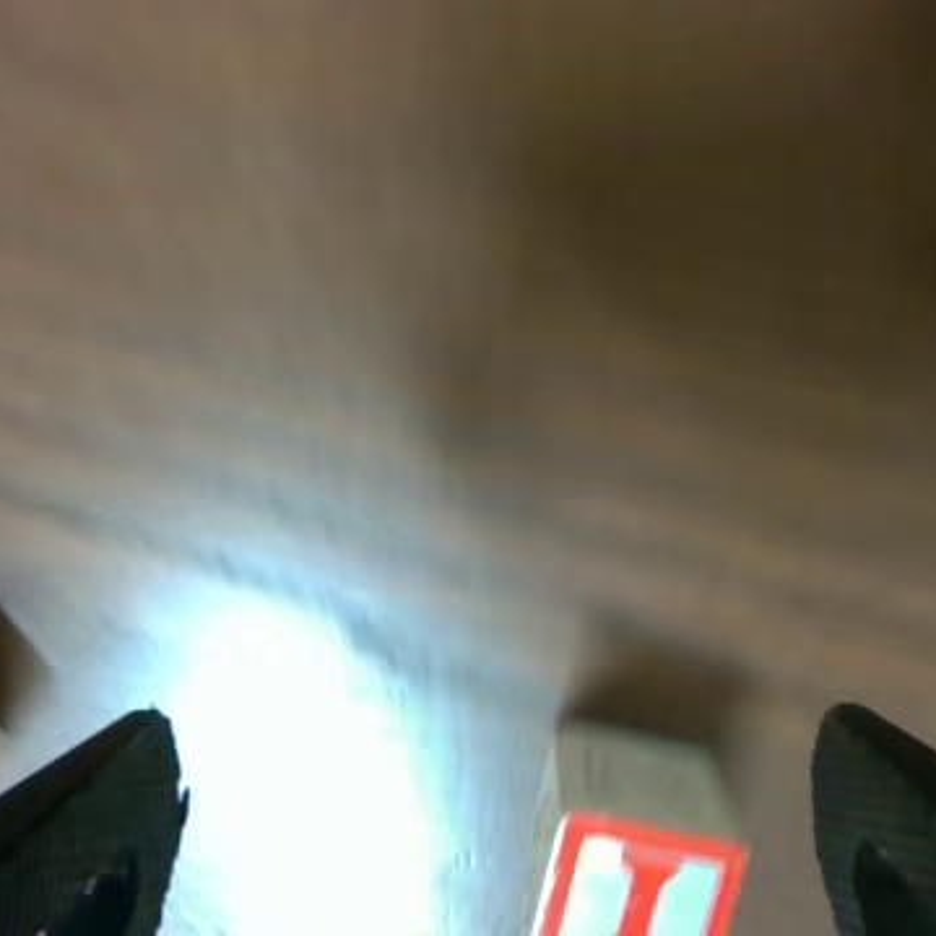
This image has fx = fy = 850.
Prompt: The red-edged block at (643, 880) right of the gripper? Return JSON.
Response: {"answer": true}

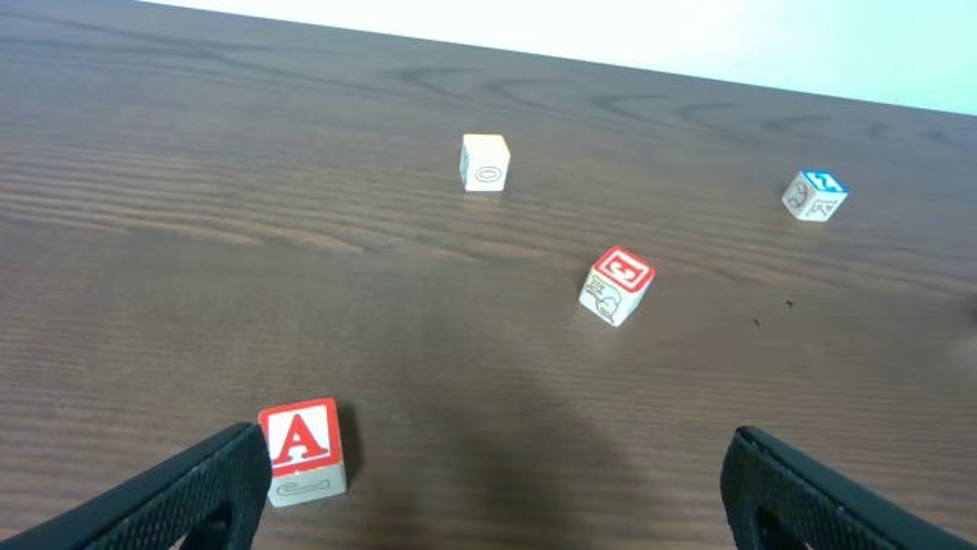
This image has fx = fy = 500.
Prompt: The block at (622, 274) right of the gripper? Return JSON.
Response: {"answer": true}

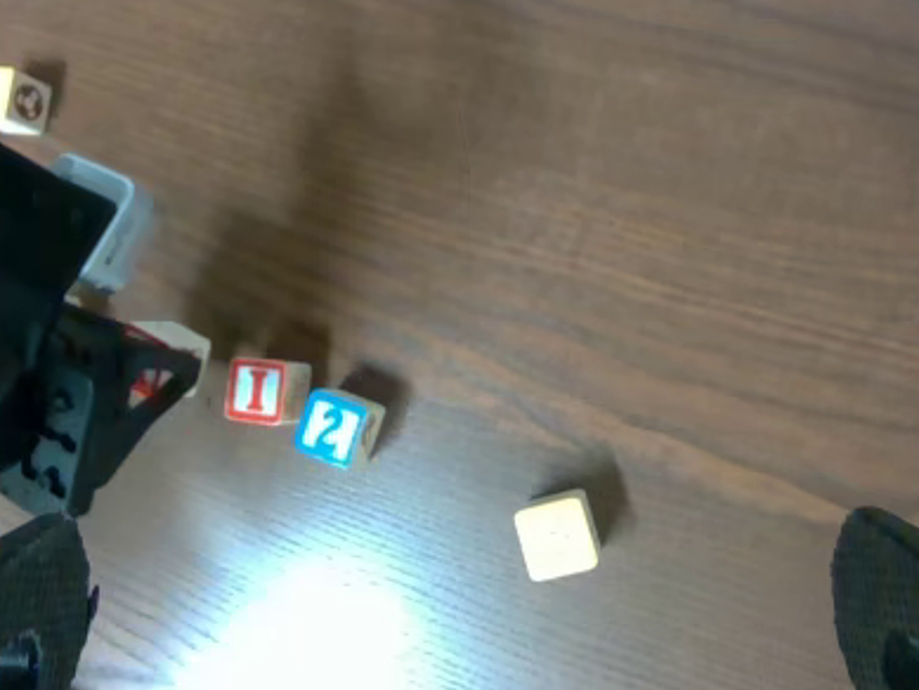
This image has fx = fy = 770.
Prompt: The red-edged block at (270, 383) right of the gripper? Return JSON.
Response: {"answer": false}

